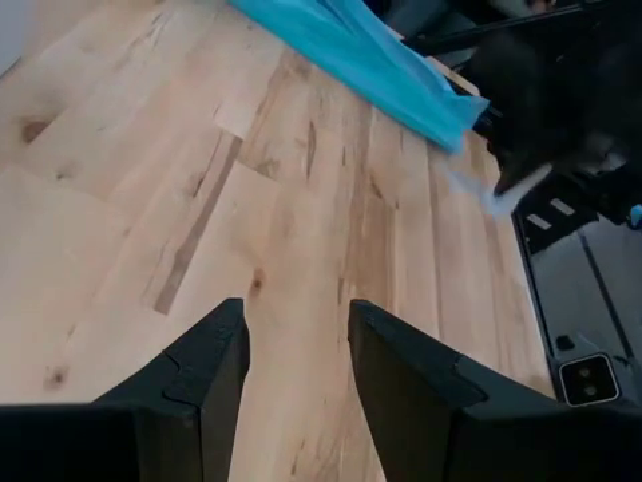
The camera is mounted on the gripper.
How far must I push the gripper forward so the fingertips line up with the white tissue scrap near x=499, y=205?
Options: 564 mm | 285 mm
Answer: 285 mm
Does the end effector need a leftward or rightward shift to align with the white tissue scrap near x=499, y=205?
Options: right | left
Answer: right
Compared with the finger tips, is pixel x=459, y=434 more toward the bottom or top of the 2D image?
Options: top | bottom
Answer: bottom
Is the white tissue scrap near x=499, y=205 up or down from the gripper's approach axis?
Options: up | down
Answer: down
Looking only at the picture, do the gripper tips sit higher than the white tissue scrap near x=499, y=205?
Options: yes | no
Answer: no
